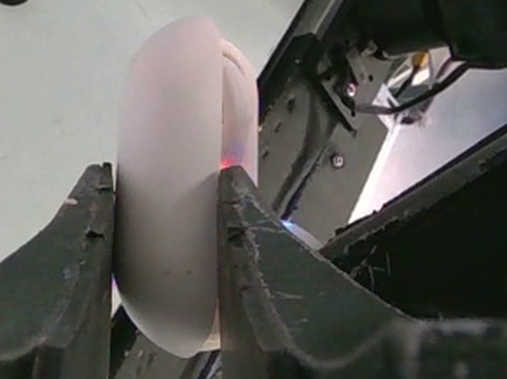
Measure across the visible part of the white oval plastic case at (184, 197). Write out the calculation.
Actual span ≈ 6.4 cm
Opposite edges: (181, 355), (189, 18)
Span in the image = √((189 - 181)² + (355 - 18)²) = 337 px
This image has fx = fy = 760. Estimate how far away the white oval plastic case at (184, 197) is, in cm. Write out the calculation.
Distance from the camera = focal length × actual span / span in the image = 760 × 6.4 / 337 = 14.4 cm
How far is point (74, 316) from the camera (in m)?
0.08
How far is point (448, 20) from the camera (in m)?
0.55
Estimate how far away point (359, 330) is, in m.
0.07
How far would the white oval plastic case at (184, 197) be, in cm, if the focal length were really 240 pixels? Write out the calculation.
Distance from the camera = focal length × actual span / span in the image = 240 × 6.4 / 337 = 4.6 cm
